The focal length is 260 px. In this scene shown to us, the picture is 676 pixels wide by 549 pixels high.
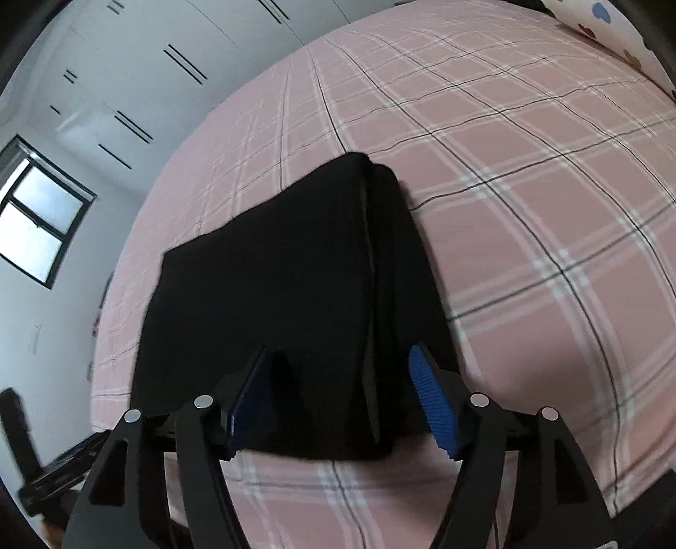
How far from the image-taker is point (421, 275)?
0.115 meters

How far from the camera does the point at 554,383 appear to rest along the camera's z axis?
7.9 cm

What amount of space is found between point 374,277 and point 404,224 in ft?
0.112

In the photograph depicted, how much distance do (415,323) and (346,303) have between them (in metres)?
0.032

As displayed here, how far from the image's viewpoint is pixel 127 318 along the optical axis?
355 mm

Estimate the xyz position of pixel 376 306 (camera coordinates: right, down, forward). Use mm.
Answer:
(15, 10, 112)

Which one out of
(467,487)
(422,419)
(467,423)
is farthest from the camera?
(422,419)

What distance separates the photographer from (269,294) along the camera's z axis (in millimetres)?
145

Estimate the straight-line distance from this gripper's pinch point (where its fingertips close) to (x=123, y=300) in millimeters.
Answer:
553

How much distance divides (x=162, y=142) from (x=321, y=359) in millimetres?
2366

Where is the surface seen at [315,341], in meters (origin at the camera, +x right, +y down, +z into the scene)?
(-0.012, 0.027, 0.117)

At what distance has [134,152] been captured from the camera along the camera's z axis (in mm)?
1531

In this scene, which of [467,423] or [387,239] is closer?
[467,423]

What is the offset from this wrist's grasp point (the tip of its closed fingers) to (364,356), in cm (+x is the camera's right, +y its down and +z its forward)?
(0.8, -0.6, -2.5)

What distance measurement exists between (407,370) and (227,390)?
0.069 meters

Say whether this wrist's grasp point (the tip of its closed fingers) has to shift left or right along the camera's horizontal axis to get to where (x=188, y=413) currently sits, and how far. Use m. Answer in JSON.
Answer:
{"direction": "left", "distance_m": 0.046}

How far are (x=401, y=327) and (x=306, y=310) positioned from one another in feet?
0.153

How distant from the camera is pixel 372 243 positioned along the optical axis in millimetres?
125

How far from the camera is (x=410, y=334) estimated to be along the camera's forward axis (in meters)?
0.106

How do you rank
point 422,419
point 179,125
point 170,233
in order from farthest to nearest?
point 179,125 > point 170,233 > point 422,419

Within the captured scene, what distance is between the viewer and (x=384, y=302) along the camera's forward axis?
0.113 metres

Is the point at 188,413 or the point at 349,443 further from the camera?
the point at 349,443

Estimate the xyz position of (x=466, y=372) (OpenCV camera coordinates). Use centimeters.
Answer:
(5.6, 4.1, 10.4)

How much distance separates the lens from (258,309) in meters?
0.144

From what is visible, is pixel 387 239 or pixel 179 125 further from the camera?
pixel 179 125

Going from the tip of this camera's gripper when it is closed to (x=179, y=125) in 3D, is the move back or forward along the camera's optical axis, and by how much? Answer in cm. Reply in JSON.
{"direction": "forward", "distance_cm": 134.4}

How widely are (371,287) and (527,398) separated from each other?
0.089 m
